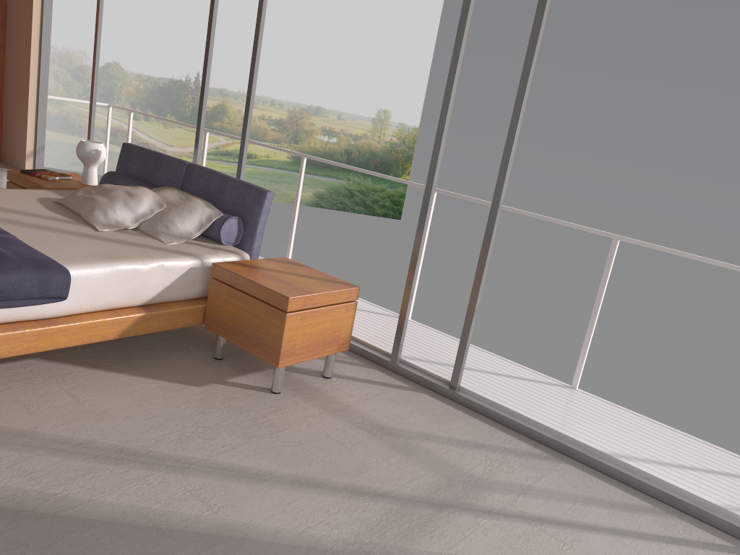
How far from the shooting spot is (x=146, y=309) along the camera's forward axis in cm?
340

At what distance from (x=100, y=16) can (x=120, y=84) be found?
703 inches

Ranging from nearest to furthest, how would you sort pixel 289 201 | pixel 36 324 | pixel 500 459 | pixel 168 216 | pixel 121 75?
1. pixel 36 324
2. pixel 500 459
3. pixel 168 216
4. pixel 121 75
5. pixel 289 201

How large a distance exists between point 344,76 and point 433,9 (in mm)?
4078

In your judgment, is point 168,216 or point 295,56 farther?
point 295,56

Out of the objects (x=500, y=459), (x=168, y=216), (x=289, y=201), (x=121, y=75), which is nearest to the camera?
(x=500, y=459)

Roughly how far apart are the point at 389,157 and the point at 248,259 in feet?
69.4

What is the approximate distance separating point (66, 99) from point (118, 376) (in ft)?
15.3

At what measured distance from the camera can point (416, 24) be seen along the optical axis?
76.6 ft

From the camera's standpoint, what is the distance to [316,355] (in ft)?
11.5

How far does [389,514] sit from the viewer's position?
8.41 ft

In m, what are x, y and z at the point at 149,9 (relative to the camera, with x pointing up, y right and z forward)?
(9.02, -7.41, 21.58)

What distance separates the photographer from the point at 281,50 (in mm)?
22730

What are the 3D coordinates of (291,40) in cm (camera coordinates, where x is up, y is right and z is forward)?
(838, -278, 2269)

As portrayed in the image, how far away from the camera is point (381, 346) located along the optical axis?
13.7 feet

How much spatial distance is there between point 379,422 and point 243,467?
851 mm

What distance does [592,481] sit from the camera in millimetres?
3120

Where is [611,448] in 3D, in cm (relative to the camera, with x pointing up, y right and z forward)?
(-89, 126, 334)

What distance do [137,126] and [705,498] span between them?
22.7 meters

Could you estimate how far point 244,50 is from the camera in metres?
22.5

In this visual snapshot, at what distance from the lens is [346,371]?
12.7ft

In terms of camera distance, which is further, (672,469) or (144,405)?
(672,469)

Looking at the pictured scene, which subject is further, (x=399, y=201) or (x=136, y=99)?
(x=399, y=201)
